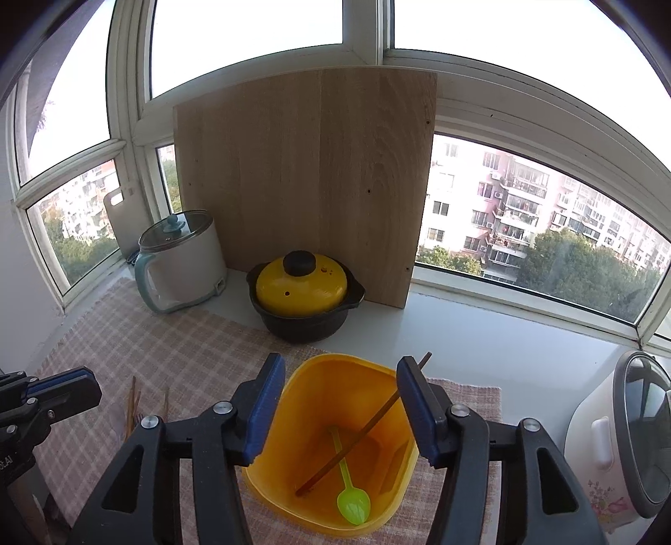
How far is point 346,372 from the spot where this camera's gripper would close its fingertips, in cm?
10.7

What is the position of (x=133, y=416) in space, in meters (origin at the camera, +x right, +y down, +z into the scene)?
(-0.320, 0.194, 0.271)

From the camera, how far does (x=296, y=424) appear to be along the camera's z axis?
226 millimetres

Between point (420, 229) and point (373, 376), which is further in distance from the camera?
point (420, 229)

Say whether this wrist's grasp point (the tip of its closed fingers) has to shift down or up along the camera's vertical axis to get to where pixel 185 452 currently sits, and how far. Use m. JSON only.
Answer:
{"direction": "down", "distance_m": 0.018}

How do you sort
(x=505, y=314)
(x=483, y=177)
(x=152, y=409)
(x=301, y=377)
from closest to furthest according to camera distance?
(x=301, y=377)
(x=152, y=409)
(x=483, y=177)
(x=505, y=314)

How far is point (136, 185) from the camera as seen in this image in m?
0.582

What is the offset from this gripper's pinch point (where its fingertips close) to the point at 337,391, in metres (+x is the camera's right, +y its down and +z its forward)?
(-0.002, 0.065, 0.120)

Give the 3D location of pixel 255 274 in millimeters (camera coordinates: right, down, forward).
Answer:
(-142, -29, 429)

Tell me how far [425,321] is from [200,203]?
0.544 m

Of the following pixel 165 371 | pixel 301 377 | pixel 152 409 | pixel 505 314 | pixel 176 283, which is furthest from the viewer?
pixel 505 314

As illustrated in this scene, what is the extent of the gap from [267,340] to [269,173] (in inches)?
11.54

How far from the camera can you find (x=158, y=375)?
33.8 centimetres

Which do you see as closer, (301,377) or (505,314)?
(301,377)

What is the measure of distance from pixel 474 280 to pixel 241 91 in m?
0.604

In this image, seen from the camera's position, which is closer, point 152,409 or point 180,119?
point 152,409

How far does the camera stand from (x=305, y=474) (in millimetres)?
249

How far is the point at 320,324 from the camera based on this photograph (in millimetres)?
365

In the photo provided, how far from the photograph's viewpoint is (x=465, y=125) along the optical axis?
304 millimetres

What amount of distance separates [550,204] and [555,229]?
57 mm

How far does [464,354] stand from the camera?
1.281ft

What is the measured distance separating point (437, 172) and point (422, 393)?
1.464 ft

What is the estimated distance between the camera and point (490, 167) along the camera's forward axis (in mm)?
371

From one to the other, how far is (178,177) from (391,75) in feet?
1.675

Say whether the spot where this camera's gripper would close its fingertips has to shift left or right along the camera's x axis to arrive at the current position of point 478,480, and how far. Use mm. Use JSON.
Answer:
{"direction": "right", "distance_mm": 35}

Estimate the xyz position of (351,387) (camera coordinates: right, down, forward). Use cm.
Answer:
(1.3, 9.4, 24.1)

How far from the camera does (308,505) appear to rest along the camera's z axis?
8.44 inches
